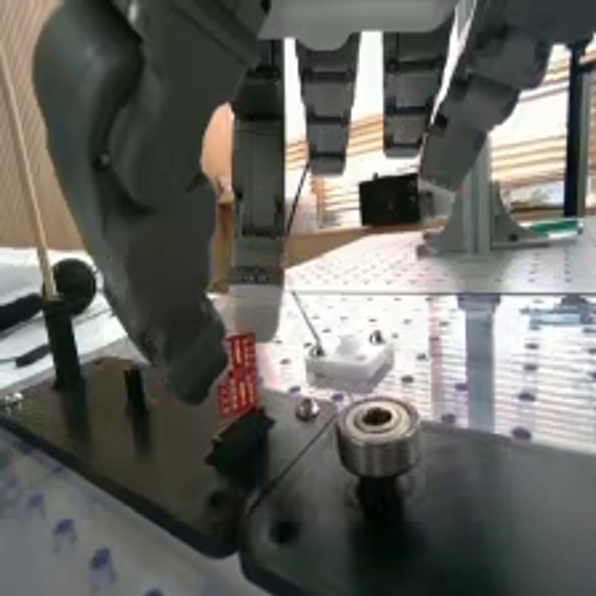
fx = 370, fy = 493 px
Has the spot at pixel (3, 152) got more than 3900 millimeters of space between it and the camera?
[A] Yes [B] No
[B] No
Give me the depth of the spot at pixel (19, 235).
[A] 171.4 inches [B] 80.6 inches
[B] 80.6 inches
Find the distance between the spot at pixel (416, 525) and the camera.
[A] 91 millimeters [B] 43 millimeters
[A] 91 millimeters
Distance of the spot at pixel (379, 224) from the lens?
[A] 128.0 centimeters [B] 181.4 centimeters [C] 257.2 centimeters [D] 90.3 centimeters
[C] 257.2 centimeters
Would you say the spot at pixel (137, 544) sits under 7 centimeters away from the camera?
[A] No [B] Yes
[A] No
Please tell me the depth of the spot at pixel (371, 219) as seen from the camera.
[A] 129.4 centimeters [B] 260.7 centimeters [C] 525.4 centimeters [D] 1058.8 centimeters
[B] 260.7 centimeters
